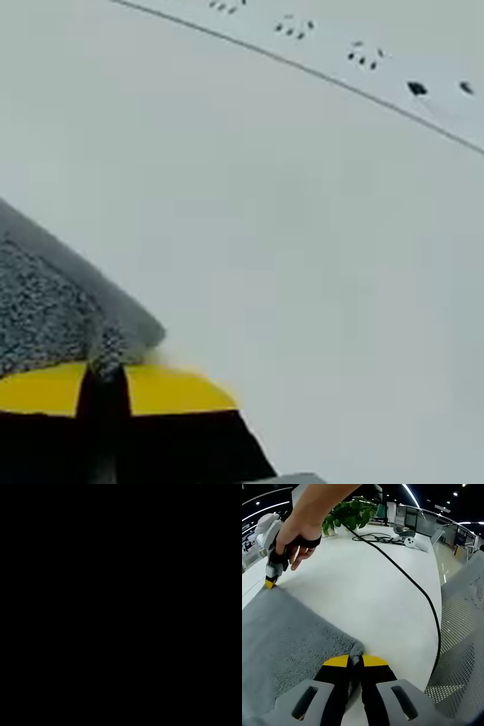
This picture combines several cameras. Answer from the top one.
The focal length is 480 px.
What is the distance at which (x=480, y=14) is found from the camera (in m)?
0.29

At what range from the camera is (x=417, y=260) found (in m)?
0.17

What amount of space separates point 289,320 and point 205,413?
0.199ft

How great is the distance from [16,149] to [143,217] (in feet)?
0.21

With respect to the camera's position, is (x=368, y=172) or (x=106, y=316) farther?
(x=368, y=172)

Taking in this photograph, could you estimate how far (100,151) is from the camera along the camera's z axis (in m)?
0.18

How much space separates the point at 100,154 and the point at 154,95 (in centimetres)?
4.2

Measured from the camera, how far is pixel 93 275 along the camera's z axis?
141 millimetres

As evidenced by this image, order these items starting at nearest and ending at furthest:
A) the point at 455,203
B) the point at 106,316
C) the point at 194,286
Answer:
the point at 106,316 < the point at 194,286 < the point at 455,203

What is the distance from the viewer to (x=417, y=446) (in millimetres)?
131

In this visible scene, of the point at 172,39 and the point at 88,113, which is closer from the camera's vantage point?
the point at 88,113

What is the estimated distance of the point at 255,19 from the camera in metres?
0.25

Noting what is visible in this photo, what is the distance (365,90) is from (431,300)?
111 mm

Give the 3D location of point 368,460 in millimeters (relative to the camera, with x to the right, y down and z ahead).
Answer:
(41, 64, 128)

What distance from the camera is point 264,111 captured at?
0.669 ft

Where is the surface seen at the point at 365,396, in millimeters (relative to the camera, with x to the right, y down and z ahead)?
(40, 48, 139)

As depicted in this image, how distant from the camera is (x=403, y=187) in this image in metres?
0.19

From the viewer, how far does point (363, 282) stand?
161mm

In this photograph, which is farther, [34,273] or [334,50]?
[334,50]

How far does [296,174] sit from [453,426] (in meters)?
0.11

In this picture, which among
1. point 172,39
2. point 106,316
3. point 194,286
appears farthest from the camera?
point 172,39

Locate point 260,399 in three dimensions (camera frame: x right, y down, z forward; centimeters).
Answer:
(0.8, 4.6, 13.5)
